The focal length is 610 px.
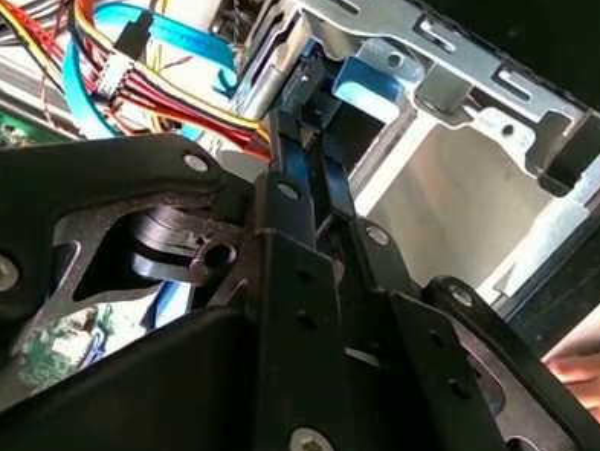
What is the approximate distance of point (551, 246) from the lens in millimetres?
162

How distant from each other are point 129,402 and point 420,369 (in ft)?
0.14

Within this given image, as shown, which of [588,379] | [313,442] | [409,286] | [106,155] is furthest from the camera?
[588,379]

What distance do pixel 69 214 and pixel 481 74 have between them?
9.7 centimetres

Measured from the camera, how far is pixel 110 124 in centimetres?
14.8

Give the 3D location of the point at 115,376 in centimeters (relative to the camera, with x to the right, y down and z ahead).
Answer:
(-2.2, 1.8, 7.1)

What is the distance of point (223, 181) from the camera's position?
4.51 inches

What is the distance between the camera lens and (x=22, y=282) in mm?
70

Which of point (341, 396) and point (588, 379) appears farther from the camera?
point (588, 379)

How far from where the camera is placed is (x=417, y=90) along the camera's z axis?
0.15 m

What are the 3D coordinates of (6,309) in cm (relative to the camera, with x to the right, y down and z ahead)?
(-3.3, 1.0, 6.7)

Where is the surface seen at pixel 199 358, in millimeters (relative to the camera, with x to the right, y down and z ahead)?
(-13, 18, 80)

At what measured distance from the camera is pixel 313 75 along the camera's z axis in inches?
6.07

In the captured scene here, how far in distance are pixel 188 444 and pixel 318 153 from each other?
0.09 metres

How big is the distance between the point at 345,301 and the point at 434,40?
0.203 ft

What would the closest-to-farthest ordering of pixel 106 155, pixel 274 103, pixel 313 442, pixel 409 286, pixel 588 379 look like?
pixel 313 442, pixel 106 155, pixel 409 286, pixel 274 103, pixel 588 379

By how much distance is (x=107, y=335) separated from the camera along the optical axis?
0.36 metres

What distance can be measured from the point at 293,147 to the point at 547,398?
73 millimetres

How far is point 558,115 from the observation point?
14.8 cm

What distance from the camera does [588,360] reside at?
414 mm

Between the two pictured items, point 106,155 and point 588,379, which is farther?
point 588,379

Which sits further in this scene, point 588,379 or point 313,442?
point 588,379

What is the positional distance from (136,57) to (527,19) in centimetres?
9.6
